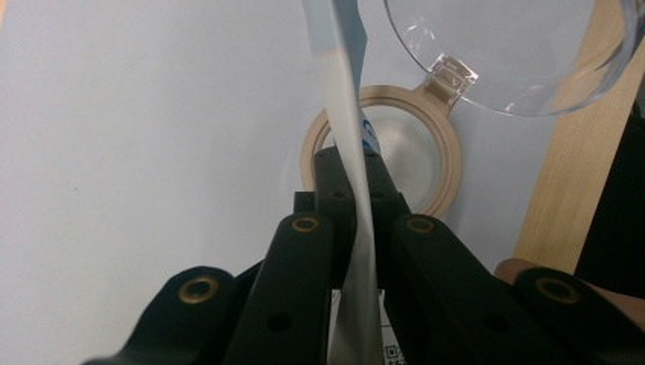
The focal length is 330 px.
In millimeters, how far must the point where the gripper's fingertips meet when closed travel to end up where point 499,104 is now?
71

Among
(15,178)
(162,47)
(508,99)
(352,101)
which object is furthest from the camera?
(15,178)

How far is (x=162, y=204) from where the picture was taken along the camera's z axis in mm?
288

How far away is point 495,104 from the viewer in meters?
0.131

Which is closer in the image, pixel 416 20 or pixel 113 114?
pixel 416 20

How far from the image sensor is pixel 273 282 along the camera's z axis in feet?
0.199

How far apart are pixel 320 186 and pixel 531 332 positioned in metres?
0.060

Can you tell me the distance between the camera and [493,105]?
0.431ft

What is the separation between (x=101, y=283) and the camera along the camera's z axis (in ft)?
0.977

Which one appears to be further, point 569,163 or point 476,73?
point 569,163

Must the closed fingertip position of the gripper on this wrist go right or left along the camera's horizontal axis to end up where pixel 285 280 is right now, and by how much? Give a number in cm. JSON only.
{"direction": "left", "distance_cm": 1.7}

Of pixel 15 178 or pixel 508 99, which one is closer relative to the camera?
pixel 508 99

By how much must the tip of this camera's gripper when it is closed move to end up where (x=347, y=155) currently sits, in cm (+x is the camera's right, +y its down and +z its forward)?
(-0.2, -1.0, -1.2)

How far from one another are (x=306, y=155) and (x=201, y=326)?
0.123 meters

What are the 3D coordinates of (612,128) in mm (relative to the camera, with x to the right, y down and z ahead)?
(214, -40, 242)

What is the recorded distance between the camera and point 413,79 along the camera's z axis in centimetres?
25.2

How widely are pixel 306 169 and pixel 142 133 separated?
0.655ft

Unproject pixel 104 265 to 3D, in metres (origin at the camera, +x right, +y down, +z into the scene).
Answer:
(-0.198, 0.075, 0.298)

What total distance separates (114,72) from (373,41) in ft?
0.763

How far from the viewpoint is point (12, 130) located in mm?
318

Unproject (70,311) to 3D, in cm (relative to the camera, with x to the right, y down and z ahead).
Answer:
(-23.3, 11.9, 30.3)

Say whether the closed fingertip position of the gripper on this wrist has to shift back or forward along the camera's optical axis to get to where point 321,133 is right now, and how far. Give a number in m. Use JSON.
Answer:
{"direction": "forward", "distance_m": 0.057}

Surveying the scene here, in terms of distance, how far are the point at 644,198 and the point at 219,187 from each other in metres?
0.393

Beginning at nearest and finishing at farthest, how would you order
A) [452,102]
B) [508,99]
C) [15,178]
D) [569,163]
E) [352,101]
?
[352,101], [508,99], [452,102], [569,163], [15,178]

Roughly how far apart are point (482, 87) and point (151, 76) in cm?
27.3

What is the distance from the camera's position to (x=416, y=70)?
0.252m

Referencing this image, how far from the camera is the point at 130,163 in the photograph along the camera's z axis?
29.4 cm
